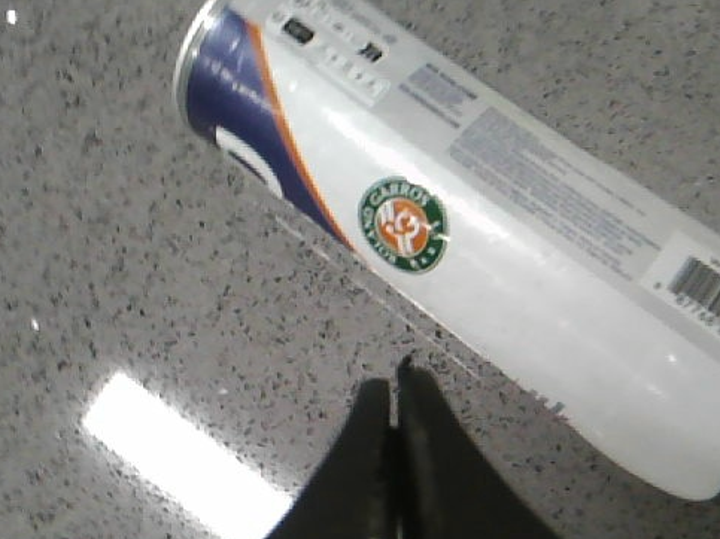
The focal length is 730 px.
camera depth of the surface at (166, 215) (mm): 298
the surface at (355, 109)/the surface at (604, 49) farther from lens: surface at (604, 49)
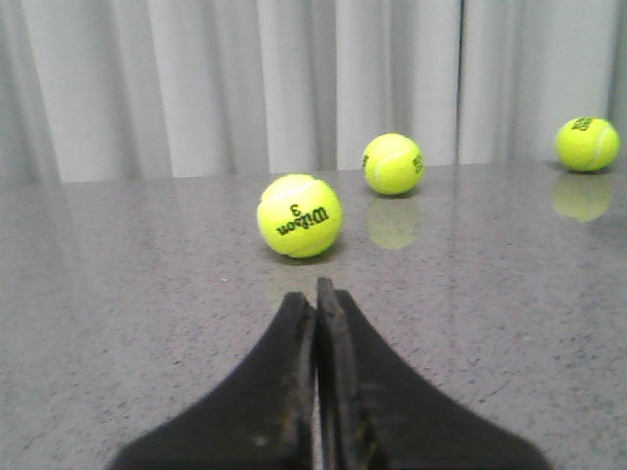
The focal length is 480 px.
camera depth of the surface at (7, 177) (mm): 690
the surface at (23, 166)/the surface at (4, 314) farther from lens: surface at (23, 166)
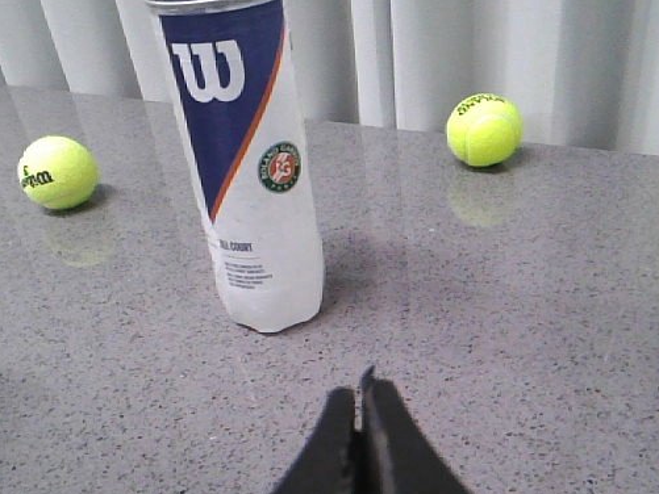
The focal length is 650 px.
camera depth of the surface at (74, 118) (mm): 856
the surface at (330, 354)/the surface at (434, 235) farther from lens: surface at (434, 235)
